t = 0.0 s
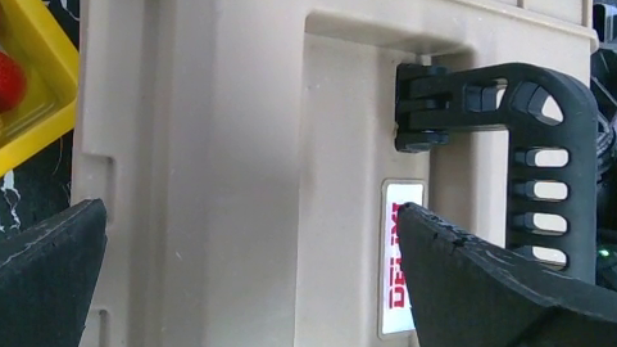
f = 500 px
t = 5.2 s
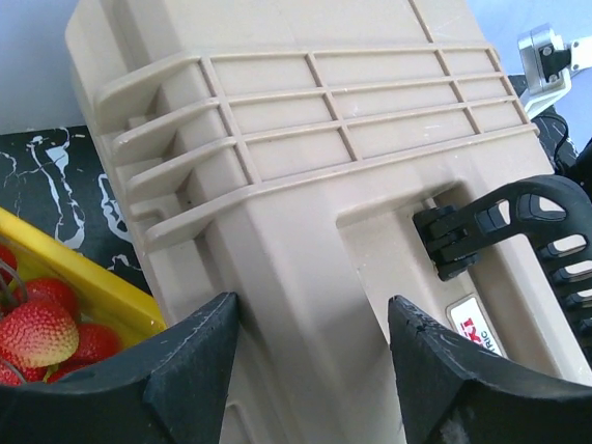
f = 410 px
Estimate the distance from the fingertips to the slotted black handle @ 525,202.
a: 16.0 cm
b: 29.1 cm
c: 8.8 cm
c

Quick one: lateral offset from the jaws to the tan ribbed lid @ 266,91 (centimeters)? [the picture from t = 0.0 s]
right 0.5 cm

